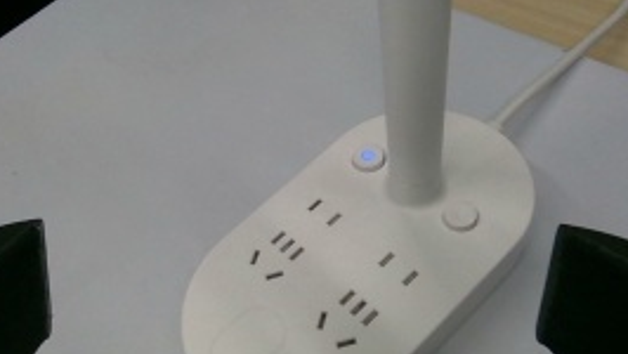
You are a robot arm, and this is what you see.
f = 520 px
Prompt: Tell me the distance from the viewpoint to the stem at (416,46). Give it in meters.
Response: The camera is 0.170 meters from the stem at (416,46).

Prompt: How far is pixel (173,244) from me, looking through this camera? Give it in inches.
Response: Looks like 11.1 inches.

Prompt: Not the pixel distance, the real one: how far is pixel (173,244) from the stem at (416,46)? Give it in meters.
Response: That's roughly 0.177 meters.

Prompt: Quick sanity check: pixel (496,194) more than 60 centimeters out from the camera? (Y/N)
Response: N

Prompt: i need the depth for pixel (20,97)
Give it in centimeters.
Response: Estimated at 38.9 centimeters.

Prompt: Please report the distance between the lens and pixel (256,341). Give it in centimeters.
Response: Depth: 21.1 centimeters.

